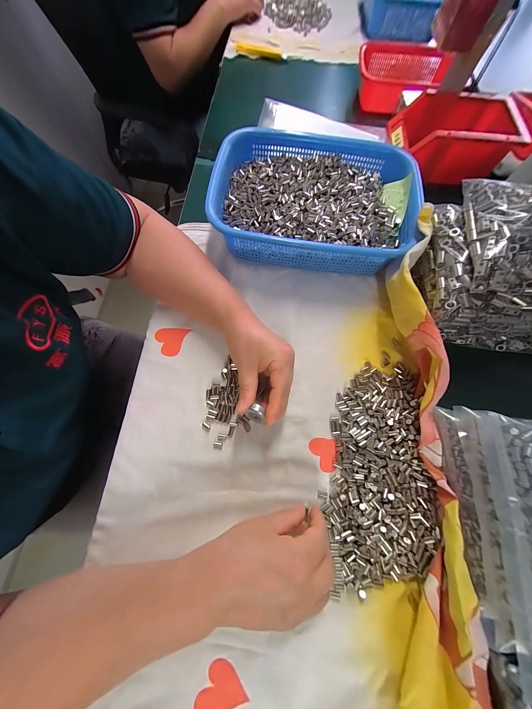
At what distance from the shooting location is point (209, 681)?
0.683 feet

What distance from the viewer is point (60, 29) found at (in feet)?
1.87

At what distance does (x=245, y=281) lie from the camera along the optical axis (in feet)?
1.11

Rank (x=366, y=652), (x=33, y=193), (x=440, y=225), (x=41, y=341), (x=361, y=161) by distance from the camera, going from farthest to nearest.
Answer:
1. (x=361, y=161)
2. (x=440, y=225)
3. (x=366, y=652)
4. (x=41, y=341)
5. (x=33, y=193)

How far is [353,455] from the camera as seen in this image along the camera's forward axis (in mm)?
264

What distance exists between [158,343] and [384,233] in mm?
351

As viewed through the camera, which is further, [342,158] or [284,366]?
[342,158]

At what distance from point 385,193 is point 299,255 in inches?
6.79

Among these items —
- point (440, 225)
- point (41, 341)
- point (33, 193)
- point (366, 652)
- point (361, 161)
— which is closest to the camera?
point (33, 193)

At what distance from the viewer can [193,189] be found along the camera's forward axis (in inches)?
18.42

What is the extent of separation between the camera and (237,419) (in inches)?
10.93

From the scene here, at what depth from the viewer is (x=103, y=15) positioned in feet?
1.71

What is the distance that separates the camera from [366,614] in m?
0.22

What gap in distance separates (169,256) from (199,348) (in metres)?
0.12

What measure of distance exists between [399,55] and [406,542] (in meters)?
0.87

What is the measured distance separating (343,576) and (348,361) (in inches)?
9.31

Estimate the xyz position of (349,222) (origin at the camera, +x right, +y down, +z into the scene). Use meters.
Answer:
(0.117, -0.185, 0.313)

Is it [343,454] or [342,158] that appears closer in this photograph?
[343,454]

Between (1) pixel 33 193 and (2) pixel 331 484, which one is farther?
(2) pixel 331 484

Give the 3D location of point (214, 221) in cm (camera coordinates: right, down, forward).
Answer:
(-6.5, -16.6, 28.0)

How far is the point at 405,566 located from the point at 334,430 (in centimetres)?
15.0

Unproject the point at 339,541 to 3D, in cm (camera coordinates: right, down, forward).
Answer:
(7.9, 20.1, 24.0)

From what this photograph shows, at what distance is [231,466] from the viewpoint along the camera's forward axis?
10.38 inches
